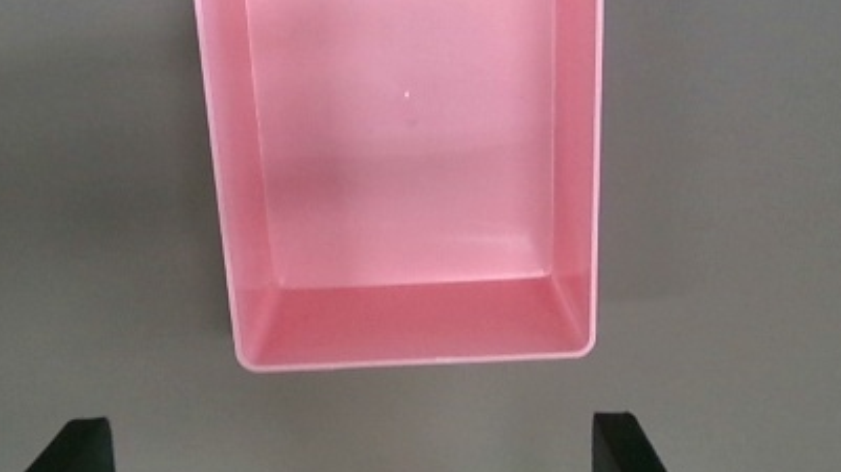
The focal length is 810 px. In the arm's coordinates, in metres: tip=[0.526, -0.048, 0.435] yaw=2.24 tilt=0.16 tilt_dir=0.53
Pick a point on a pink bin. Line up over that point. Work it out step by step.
Pink bin: pixel (399, 15)
Where the gripper would land: (399, 53)
Offset right in the image ≈ 0.000 m
Offset up in the image ≈ 0.027 m
Image right, in the arm's axes = (cos(yaw), sin(yaw)) = (cos(2.24), sin(2.24)) = (-0.620, 0.784)
Image up, in the arm's axes = (-sin(yaw), cos(yaw)) = (-0.784, -0.620)
Move = offset right × image right + offset up × image up = 0.000 × (-0.620, 0.784) + 0.027 × (-0.784, -0.620) = (-0.021, -0.017) m
Goal = tip + move = (0.526, -0.048) + (-0.021, -0.017) = (0.505, -0.065) m
Distance to move = √((-0.021)² + (-0.017)²) = 0.027 m
Already lined up (within 0.02 m)? 0.027 ≥ 0.02, so no
